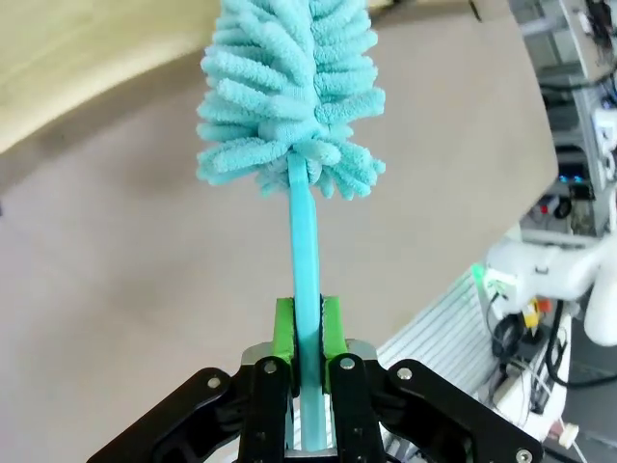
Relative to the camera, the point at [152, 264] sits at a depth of 33.9 centimetres.
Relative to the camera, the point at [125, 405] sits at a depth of 33.6 centimetres.
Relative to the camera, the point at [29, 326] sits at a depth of 28.0 centimetres.
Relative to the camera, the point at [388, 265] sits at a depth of 47.9 centimetres.
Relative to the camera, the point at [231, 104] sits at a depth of 13.1 centimetres.
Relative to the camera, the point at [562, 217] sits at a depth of 240.9 centimetres.
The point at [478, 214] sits 56.3 centimetres from the camera.
